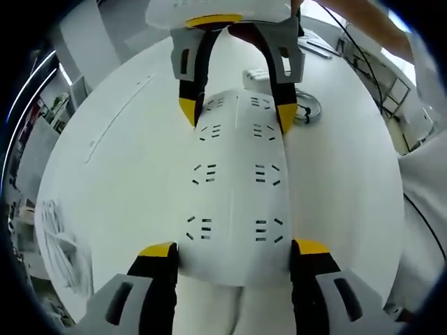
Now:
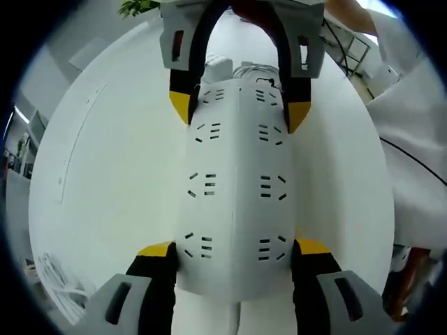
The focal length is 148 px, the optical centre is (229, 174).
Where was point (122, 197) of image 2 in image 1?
[149, 175]
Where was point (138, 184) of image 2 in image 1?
[168, 168]
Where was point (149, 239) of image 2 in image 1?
[161, 218]
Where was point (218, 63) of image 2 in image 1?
[266, 80]
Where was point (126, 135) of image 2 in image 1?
[168, 122]
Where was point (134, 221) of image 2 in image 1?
[153, 199]
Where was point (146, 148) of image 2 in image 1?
[184, 139]
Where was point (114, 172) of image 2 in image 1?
[148, 152]
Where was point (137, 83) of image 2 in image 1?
hidden
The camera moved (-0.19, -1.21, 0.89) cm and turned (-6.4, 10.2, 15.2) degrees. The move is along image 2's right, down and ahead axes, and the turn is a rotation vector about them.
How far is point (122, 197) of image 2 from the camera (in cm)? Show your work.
Same point in image 1: (149, 175)
Lens distortion: too large to triangulate
Estimated depth ≈ 13.3 cm
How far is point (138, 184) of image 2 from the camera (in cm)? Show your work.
Same point in image 1: (168, 168)
Lens distortion: too large to triangulate
Estimated depth ≈ 13.7 cm
